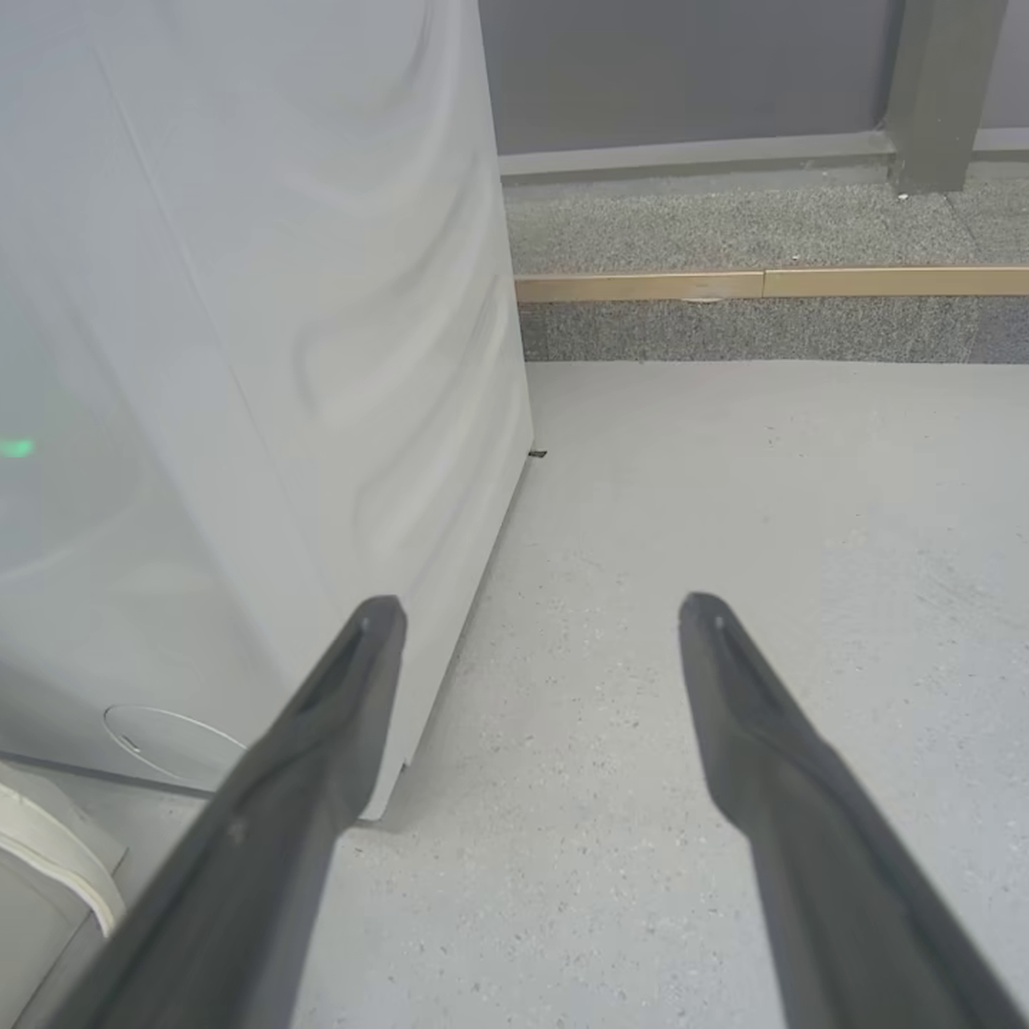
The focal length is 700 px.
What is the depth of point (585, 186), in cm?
101.4
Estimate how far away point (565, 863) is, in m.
0.439
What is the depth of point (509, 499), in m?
0.677
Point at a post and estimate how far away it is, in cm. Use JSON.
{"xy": [938, 76], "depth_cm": 82.1}
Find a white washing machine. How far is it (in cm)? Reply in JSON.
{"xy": [80, 390], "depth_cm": 23.4}
